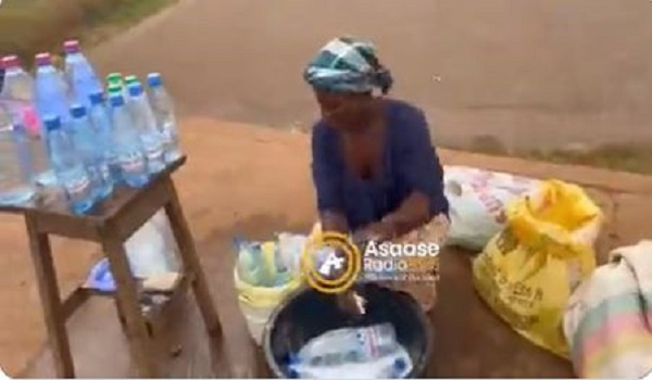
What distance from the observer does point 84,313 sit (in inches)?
106

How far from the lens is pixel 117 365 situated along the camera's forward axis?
2.50 m

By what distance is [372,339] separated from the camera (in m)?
2.28

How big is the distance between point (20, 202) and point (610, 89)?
7.59 feet

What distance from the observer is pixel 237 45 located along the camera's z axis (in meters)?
4.37

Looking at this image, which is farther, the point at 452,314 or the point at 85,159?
the point at 452,314

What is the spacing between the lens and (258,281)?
240cm

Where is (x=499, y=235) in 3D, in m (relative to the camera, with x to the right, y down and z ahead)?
(0.41, 0.11, 2.54)

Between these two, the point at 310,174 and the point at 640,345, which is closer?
the point at 640,345

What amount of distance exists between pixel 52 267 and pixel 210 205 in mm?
829

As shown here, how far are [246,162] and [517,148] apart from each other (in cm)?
88

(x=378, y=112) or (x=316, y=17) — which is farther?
(x=316, y=17)

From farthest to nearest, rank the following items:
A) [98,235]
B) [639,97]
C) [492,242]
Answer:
1. [639,97]
2. [492,242]
3. [98,235]

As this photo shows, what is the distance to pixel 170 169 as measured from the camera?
2.26 m

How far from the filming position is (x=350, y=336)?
2.30m

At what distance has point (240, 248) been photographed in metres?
2.44

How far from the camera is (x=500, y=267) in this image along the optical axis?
2.48 m

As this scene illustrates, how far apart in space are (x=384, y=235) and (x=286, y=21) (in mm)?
2387

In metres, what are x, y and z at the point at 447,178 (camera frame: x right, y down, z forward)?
(0.31, -0.03, 2.80)

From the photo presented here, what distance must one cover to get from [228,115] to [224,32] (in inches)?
32.2

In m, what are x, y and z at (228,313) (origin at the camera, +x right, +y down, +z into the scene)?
(-0.24, 0.30, 2.62)

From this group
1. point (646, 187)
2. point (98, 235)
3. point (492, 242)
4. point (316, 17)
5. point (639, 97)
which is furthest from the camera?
point (316, 17)

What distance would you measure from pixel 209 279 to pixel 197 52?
178 cm
